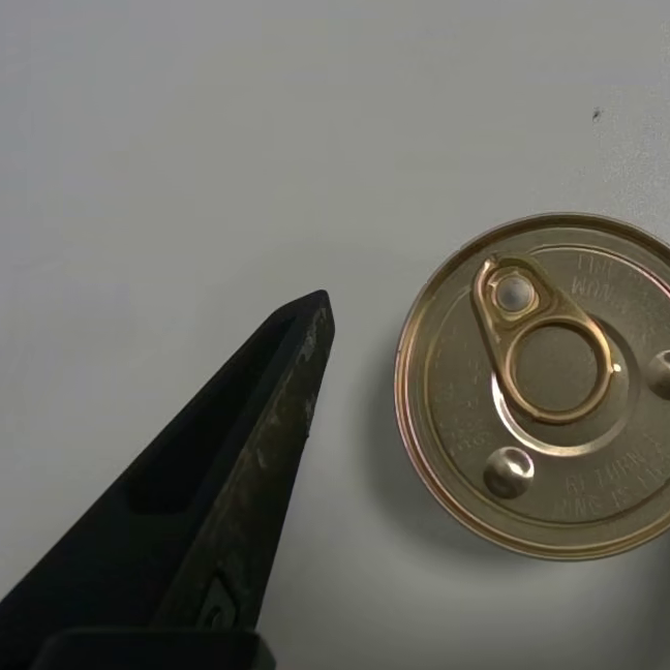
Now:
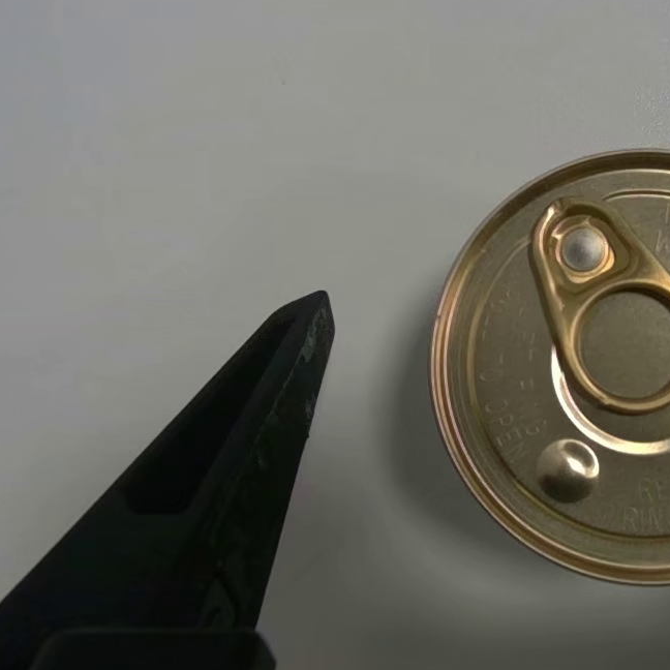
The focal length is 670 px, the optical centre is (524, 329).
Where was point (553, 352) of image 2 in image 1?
[493, 376]
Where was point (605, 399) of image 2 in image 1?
[536, 413]
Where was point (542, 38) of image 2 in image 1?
[481, 119]
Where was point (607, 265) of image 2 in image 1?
[533, 305]
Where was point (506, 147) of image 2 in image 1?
[454, 210]
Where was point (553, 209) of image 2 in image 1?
[489, 262]
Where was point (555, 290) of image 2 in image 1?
[493, 326]
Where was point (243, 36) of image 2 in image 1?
[227, 124]
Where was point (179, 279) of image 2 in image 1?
[174, 333]
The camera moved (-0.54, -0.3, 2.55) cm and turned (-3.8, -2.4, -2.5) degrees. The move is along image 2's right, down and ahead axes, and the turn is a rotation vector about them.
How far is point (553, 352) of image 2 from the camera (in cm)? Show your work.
In image 1: (493, 376)
Lens distortion: small
Without the rotation = (493, 376) rotated by (3.8, 2.4, 2.5) degrees = (520, 331)
Disparity in x = 520 - 553 = -33 px
Pixels from centre = 520 - 524 = -4 px
Depth = (focal length · move right - pixels from centre · move ahead) / disparity = (670 · (-0.54) - (-4) · 2.55) / (-33) = (-361.8 - (-10.2)) / (-33) = -351.6 / (-33) = 10.7 cm
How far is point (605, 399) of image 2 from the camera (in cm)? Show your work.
In image 1: (536, 413)
Lens distortion: small
Without the rotation = (536, 413) rotated by (3.8, 2.4, 2.5) degrees = (561, 369)
Disparity in x = 561 - 605 = -44 px
Pixels from centre = 561 - 524 = 37 px
Depth = (focal length · move right - pixels from centre · move ahead) / disparity = (670 · (-0.54) - 37 · 2.55) / (-44) = (-361.8 - 94.35) / (-44) = -456.15 / (-44) = 10.4 cm
